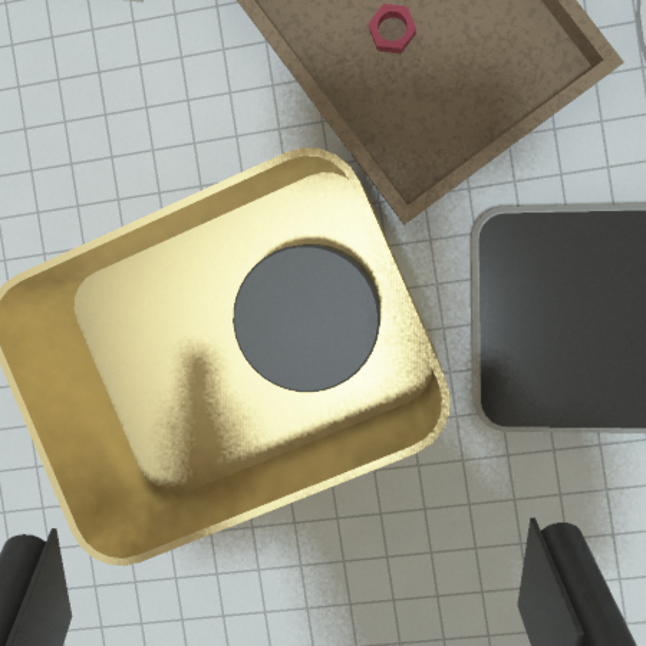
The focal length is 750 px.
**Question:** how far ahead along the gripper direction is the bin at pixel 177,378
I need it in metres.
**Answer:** approx. 0.114 m

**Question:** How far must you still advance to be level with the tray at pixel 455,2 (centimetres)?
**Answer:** approx. 14.7 cm

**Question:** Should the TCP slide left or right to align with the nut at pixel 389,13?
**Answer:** right

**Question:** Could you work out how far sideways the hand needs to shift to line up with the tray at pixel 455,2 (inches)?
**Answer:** 2.0 in right

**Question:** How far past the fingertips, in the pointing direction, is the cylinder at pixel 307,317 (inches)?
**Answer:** approx. 3.8 in

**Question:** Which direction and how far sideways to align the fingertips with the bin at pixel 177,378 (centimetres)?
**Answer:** 3.8 cm left

